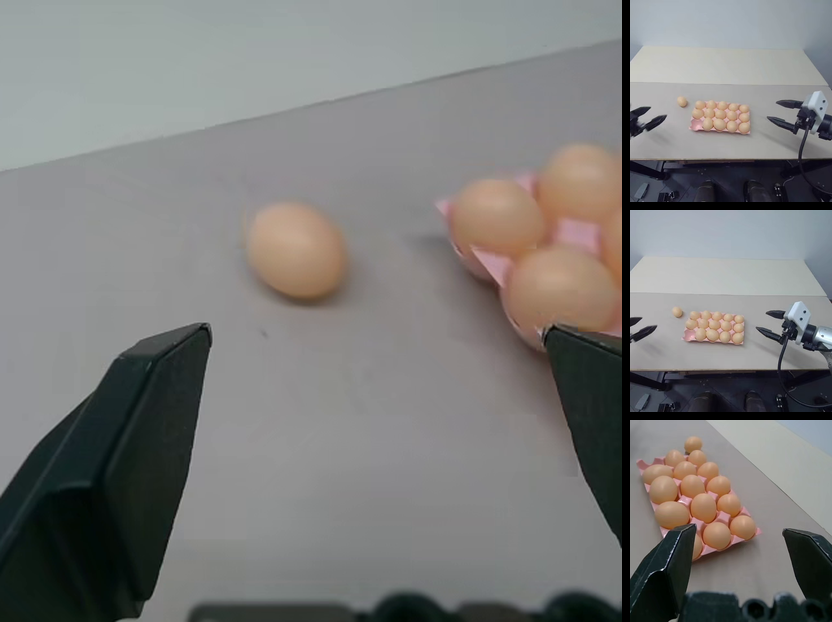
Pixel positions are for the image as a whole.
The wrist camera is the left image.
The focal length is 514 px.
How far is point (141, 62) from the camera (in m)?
0.342
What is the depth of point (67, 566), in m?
0.062
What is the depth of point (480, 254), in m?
0.213
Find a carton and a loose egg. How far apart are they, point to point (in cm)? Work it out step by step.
Carton: at (491, 266), depth ~ 20.9 cm
Loose egg: at (296, 250), depth ~ 20.8 cm
Offset across the image ~ 8.0 cm
Depth offset = 20.9 - 20.8 = 0.1 cm
Straight-line distance = sqrt(offset across the image**2 + depth offset**2) = sqrt(8.0**2 + 0.1**2) = 8.0 cm
